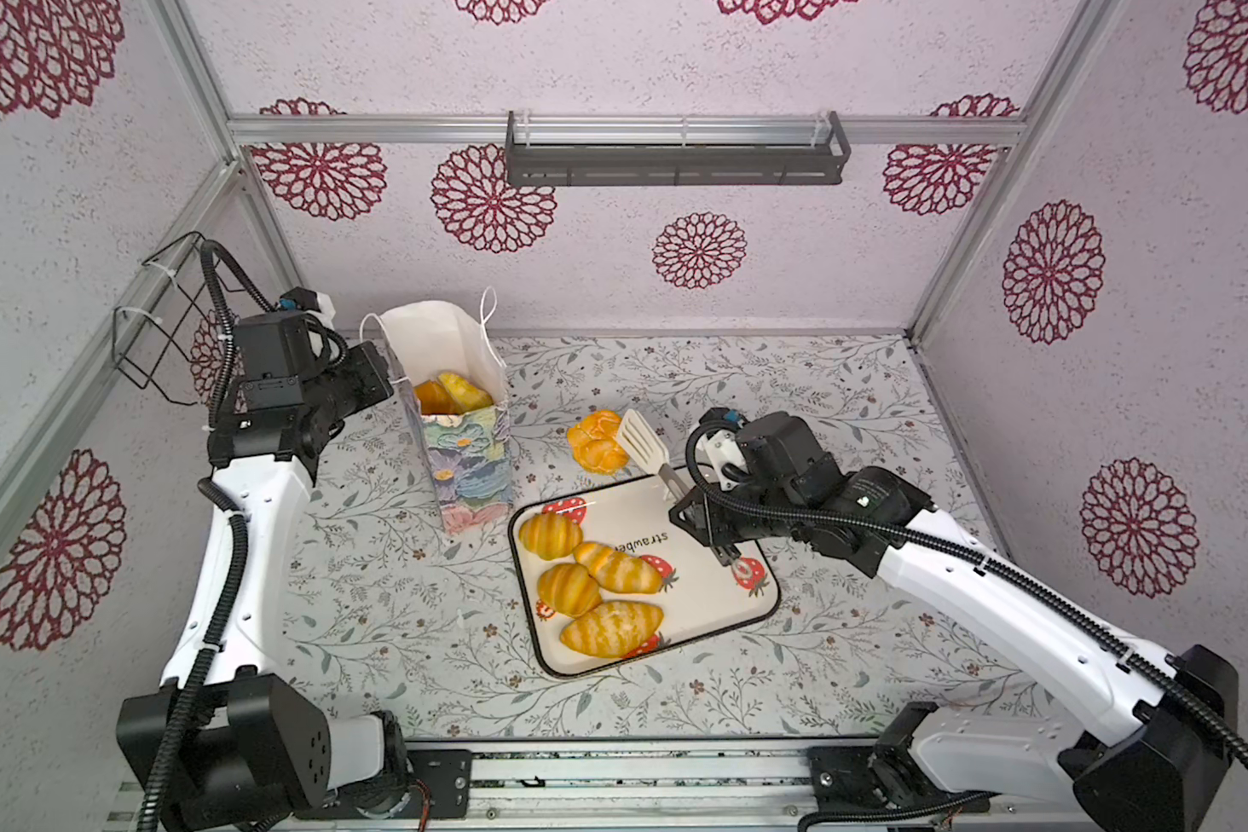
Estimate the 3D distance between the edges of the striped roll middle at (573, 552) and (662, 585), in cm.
13.6
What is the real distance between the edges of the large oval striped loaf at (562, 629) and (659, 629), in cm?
13.0
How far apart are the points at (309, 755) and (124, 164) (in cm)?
71.8
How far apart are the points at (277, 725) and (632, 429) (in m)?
0.514
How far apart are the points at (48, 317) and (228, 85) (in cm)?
44.9
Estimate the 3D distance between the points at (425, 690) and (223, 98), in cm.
88.1
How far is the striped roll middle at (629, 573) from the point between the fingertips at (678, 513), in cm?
17.6
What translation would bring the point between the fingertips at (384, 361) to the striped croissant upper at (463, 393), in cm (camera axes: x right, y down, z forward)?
6.7, 3.9, 15.9
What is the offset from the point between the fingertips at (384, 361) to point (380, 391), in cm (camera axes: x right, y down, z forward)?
2.8, 3.8, -9.8
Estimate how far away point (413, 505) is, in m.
1.001
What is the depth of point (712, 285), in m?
1.213
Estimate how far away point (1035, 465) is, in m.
0.976
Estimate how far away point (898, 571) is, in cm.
50.7
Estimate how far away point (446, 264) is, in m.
1.157
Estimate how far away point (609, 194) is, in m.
1.054
